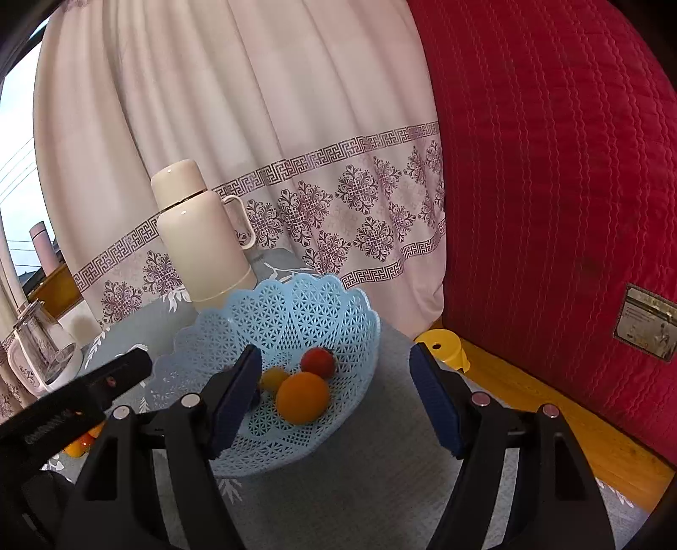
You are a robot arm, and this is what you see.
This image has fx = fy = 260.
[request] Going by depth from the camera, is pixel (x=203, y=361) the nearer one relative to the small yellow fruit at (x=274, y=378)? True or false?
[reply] false
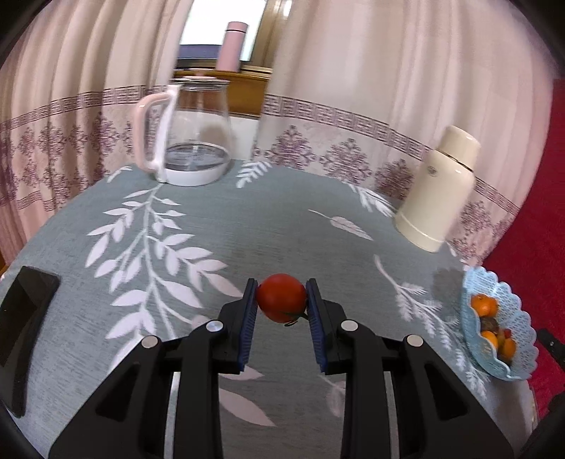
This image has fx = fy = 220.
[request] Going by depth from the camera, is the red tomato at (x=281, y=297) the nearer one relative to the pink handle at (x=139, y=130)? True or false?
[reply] true
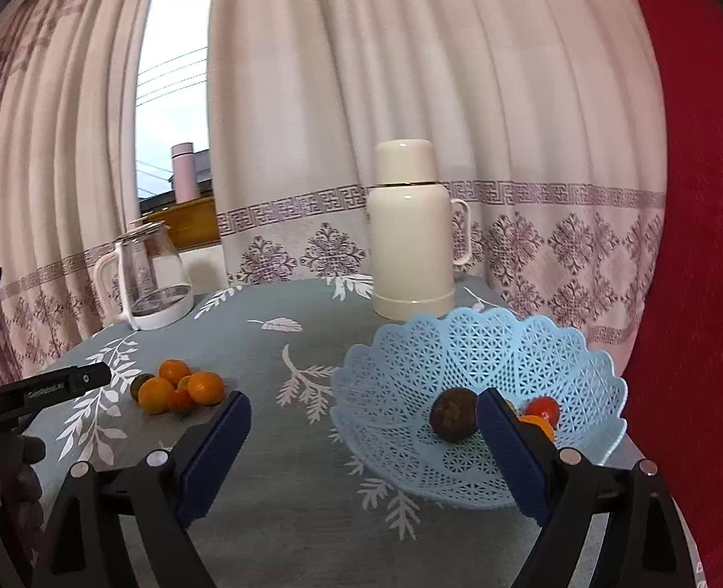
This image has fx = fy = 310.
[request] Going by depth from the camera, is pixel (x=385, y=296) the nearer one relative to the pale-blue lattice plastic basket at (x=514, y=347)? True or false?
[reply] false
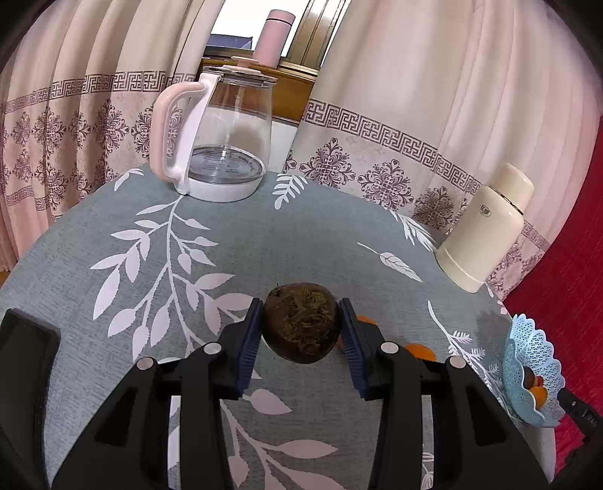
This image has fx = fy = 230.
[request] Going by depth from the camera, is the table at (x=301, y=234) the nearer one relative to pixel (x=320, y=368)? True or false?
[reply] false
